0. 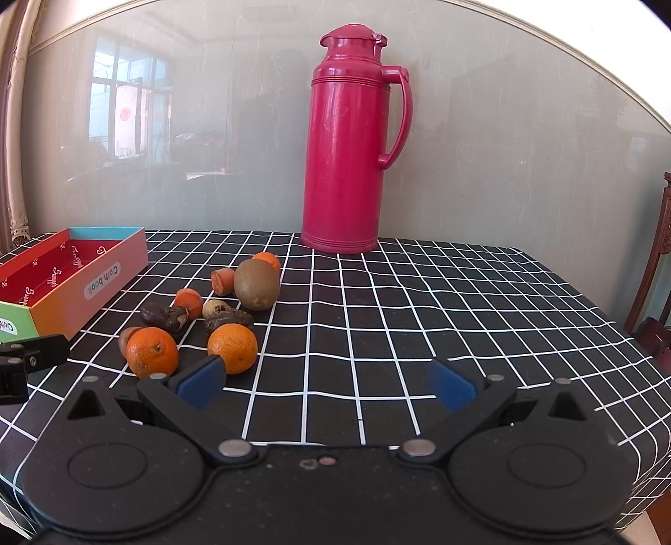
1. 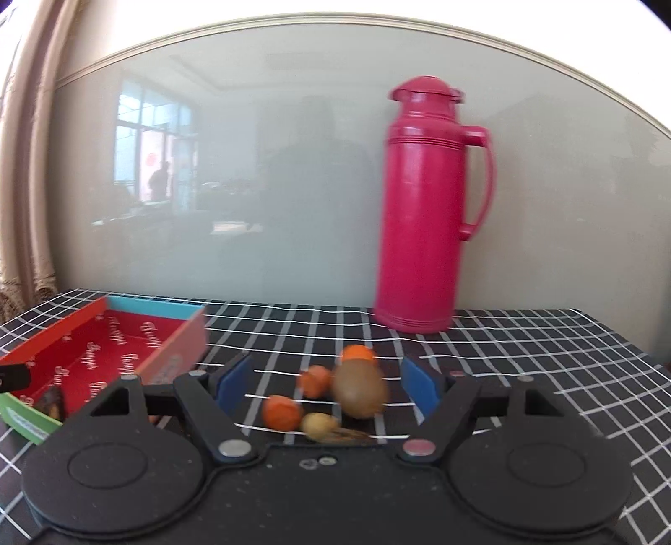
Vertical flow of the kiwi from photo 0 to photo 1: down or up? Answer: Down.
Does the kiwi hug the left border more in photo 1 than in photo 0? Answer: No.
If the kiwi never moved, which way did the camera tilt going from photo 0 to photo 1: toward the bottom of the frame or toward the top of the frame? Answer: Toward the top of the frame.
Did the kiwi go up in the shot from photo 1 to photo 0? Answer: Yes.
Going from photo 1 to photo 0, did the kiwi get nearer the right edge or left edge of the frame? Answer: Left edge.
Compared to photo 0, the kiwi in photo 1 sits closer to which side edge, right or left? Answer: Right.
